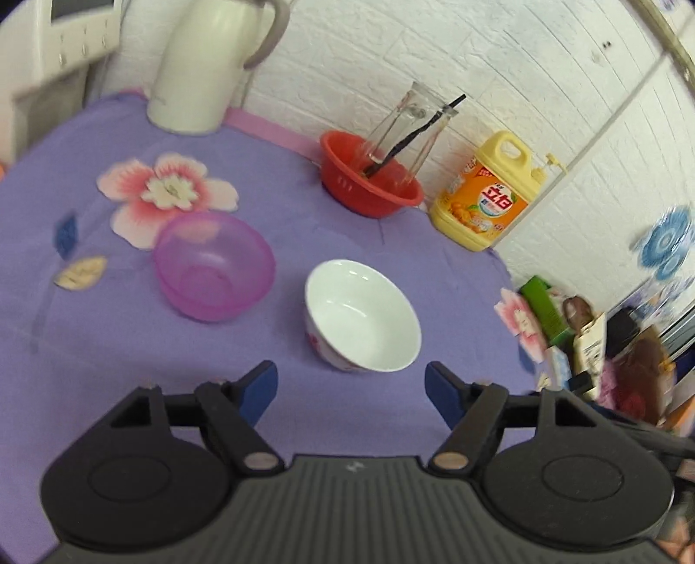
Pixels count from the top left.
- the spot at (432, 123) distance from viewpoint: 401 millimeters.
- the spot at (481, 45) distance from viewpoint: 415 millimeters.
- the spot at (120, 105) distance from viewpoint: 333 millimeters.
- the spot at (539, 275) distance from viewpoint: 880 millimeters.
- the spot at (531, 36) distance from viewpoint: 388 millimeters.
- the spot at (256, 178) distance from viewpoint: 397 millimeters.
